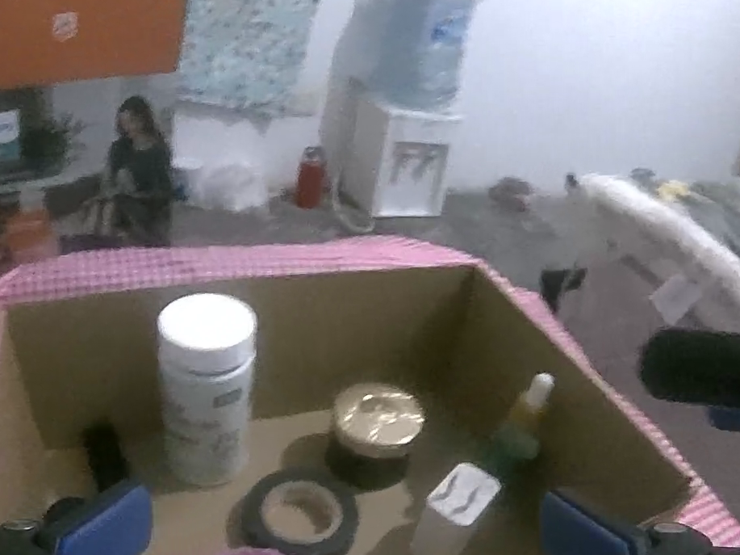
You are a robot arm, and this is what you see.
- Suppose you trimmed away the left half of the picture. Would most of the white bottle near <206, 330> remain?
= no
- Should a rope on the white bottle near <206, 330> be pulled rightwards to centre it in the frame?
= yes
